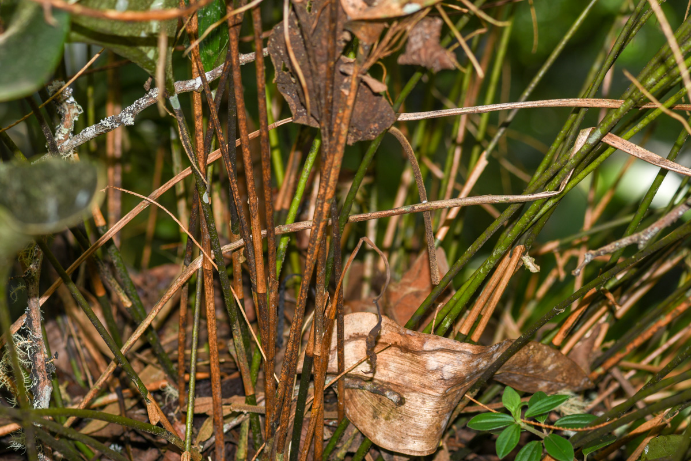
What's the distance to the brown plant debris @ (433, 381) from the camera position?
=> ~0.238 m
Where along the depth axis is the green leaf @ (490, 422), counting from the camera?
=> ~0.245 m
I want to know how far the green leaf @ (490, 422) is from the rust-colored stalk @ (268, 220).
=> ~0.130 m
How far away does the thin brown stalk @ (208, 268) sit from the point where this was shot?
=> ~0.243 m
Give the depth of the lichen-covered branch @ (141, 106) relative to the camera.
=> ~0.223 m
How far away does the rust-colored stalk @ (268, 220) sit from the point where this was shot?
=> ~0.213 m
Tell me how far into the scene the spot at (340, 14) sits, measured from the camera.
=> ~0.183 m
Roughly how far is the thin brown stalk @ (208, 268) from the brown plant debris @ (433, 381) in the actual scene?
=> ~0.107 m
